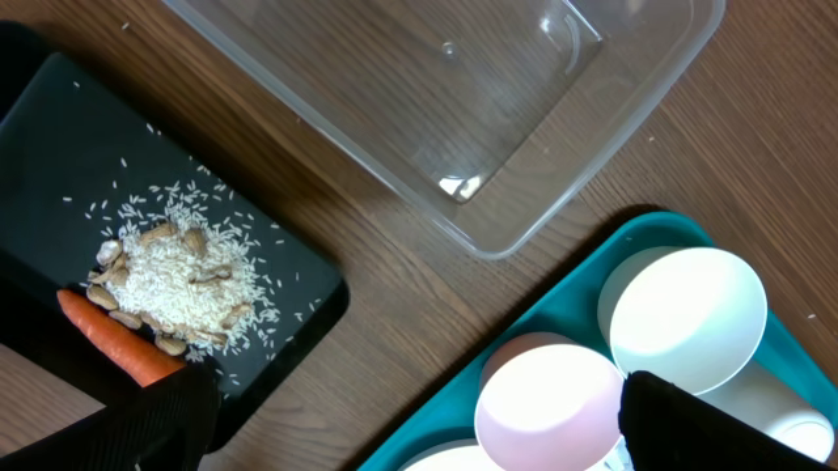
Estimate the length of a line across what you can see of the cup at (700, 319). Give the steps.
Real size ≈ 12.0 cm
Edges: (601, 292), (761, 336)
Size in the image = √((761 - 601)² + (336 - 292)²) = 166 px
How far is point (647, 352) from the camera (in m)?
0.351
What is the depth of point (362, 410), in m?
0.364
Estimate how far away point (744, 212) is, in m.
0.345
